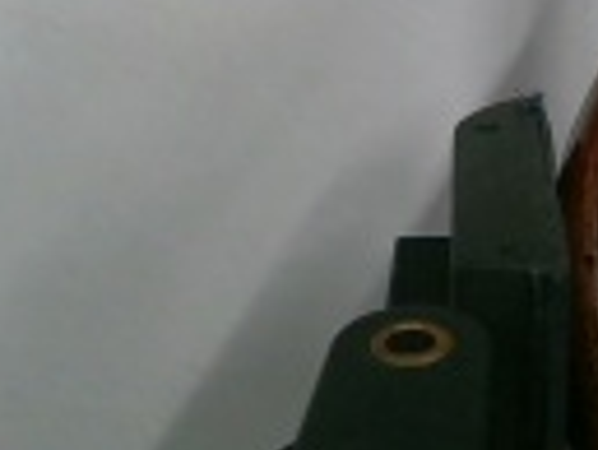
[request] camera to the spot at pixel x=396, y=438 distance pls
1: 12.8 centimetres 2: 6.3 centimetres
[reply] 2: 6.3 centimetres
[request] Checking: how far is the spot at pixel x=549, y=169 from the spot at pixel x=470, y=76?
1: 5.3 centimetres 2: 3.1 centimetres
[reply] 1: 5.3 centimetres
[request] Give the depth of the spot at pixel x=470, y=76 relative to the camera.
1: 14.3 centimetres 2: 22.4 centimetres
[reply] 1: 14.3 centimetres
[request] depth of the spot at pixel x=549, y=169
1: 4.5 centimetres 2: 9.3 centimetres
[reply] 2: 9.3 centimetres
